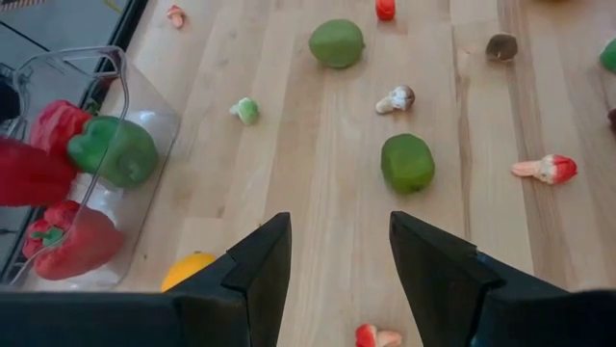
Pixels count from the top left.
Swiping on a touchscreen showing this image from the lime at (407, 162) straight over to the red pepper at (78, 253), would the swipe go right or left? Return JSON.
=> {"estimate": "left"}
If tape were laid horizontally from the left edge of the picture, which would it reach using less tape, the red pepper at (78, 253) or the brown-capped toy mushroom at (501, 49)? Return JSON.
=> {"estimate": "the red pepper"}
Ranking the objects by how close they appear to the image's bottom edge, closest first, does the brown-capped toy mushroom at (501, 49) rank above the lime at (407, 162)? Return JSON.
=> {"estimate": "no"}
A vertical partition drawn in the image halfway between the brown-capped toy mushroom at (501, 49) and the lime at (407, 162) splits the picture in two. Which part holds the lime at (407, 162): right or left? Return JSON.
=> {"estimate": "left"}
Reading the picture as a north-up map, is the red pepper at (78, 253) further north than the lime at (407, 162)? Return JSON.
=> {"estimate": "no"}
